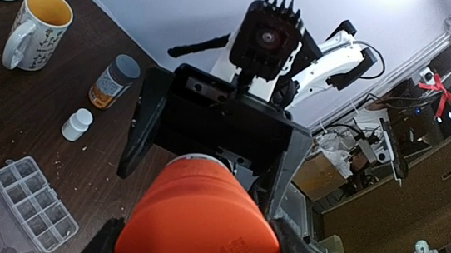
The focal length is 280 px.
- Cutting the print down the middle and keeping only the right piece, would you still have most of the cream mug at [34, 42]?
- no
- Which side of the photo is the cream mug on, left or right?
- left
